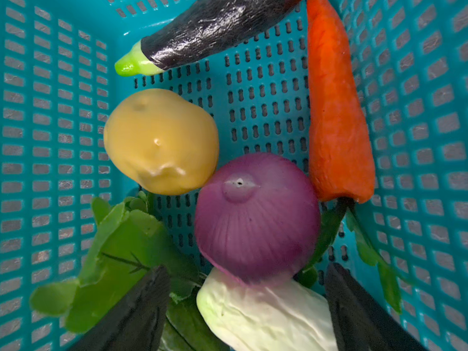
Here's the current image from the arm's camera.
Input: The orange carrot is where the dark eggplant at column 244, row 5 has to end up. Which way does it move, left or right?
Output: right
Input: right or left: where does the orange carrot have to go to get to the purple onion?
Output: left
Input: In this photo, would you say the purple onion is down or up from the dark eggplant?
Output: down
